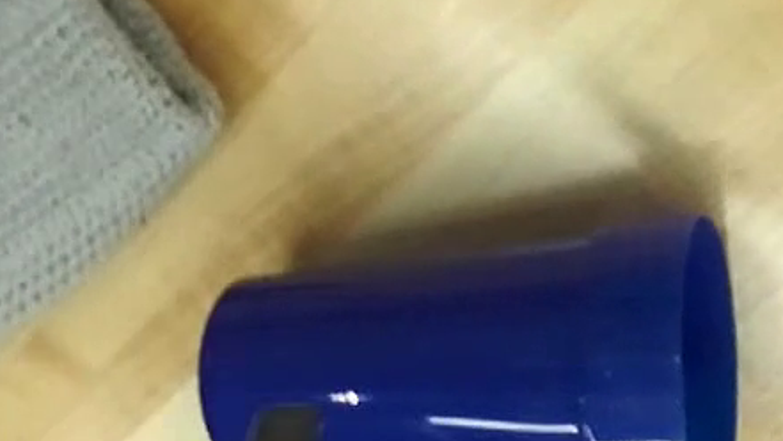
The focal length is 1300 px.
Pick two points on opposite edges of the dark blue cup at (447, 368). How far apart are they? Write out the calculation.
Real size ≈ 16.6 cm
Edges: (199, 368), (735, 368)
Apparent size = 735 - 199 = 536 px
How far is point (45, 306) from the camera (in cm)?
45.8
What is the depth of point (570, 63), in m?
0.396
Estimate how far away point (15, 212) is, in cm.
43.5
